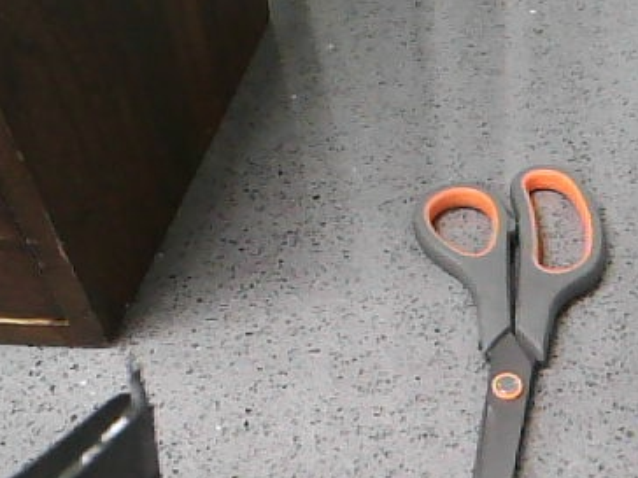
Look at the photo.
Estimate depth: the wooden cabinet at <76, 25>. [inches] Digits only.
11.8
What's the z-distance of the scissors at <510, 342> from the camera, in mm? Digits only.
303
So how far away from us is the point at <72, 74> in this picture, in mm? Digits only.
298
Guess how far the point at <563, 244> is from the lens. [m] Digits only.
0.344
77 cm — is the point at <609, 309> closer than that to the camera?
Yes.
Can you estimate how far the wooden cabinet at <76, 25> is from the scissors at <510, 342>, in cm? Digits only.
18.5
